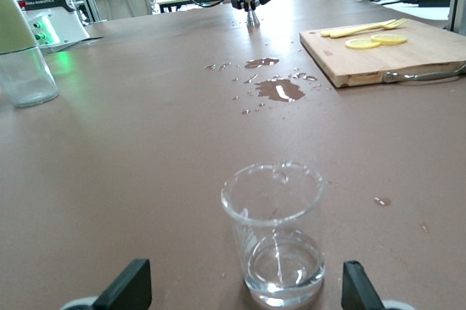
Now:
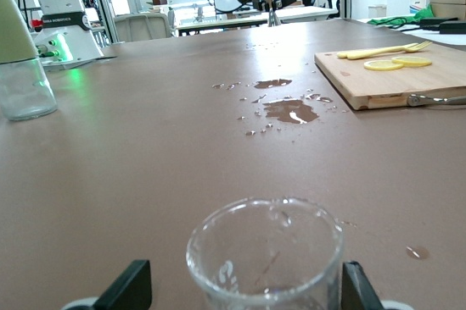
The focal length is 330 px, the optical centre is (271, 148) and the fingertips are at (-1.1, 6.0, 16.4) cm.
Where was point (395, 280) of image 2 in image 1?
[365, 221]
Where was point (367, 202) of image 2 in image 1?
[346, 166]
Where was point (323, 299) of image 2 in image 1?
[313, 235]
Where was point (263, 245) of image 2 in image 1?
[269, 198]
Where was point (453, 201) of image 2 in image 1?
[413, 162]
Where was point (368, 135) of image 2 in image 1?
[348, 110]
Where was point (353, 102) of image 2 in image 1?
[335, 81]
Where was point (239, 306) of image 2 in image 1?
[254, 240]
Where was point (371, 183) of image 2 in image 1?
[349, 151]
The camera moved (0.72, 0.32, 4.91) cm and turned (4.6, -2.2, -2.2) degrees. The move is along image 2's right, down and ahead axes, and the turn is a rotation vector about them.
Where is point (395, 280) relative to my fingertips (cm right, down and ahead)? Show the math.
Same point in image 1: (365, 221)
Lens distortion: small
Without the rotation = (365, 221) rotated by (-4.6, 2.2, 2.2) degrees = (378, 254)
Disparity in y = 254 - 280 = -26 px
Pixels from centre = 254 - 148 = 106 px
Depth = (focal length * move down - pixels from centre * move ahead) / disparity = (330 * 0.32 - 106 * 4.91) / (-26) = (105.6 - 520.46) / (-26) = -414.86 / (-26) = 16.0 cm
Right of the camera = (x - centre x) * depth / focal length = (395 - 271) * 16.0 / 330 = 6.0 cm
Down from the camera = (y - centre y) * depth / focal length = (280 - 148) * 16.0 / 330 = 6.4 cm
Offset = (right, down, depth) - fingertips = (6.0, 6.4, 16.0) - (-1.1, 6.0, 16.4) = (7.1, 0.4, -0.4) cm
Would closing now pinch that exact spot? no
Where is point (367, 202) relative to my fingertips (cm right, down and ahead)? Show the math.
Same point in image 1: (346, 166)
Lens distortion: small
Without the rotation = (346, 166) rotated by (-4.6, 2.2, 2.2) degrees = (359, 196)
Disparity in x = 359 - 367 = -8 px, too small to triangulate
Depth by eye ~ 21.4 cm
Right of the camera = (x - centre x) * depth / focal length = (367 - 271) * 21.4 / 330 = 6.2 cm
Down from the camera = (y - centre y) * depth / focal length = (202 - 148) * 21.4 / 330 = 3.5 cm
Offset = (right, down, depth) - fingertips = (6.2, 3.5, 21.4) - (-1.1, 6.0, 16.4) = (7.3, -2.5, 5.0) cm
Would closing now pinch that exact spot? no
